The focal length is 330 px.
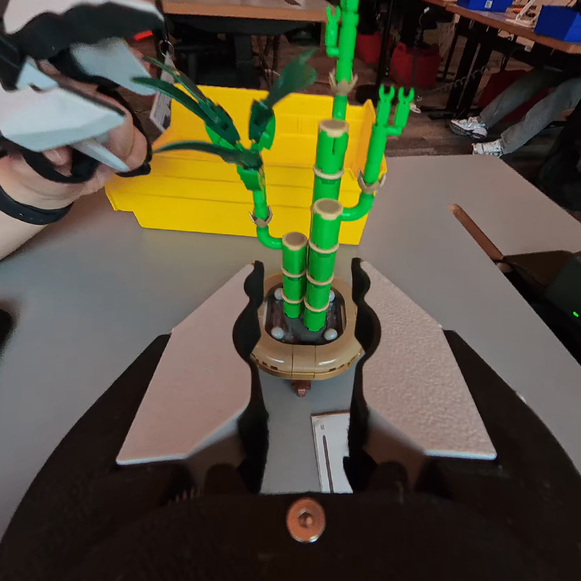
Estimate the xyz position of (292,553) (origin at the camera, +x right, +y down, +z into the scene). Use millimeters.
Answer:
(1, 38, 47)

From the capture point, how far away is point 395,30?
341.2 cm

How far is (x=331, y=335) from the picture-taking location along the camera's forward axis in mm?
240

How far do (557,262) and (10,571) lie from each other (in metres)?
0.495

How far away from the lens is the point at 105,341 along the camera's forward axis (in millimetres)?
299

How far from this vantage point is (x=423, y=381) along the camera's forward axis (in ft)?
0.249

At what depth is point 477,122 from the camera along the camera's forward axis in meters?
2.326

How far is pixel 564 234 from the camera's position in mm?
418

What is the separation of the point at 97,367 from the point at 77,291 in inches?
3.93

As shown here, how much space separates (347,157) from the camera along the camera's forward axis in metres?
0.504

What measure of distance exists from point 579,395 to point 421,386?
0.294 meters

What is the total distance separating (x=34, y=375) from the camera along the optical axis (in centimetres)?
27.7

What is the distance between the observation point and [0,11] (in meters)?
0.188

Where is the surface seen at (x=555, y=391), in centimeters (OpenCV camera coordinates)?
(22.9, 8.7, 26.5)

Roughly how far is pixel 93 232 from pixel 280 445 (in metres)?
0.331

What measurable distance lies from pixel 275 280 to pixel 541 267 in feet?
1.068

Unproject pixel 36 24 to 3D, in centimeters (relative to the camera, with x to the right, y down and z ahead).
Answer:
(-12.4, -13.1, 17.2)
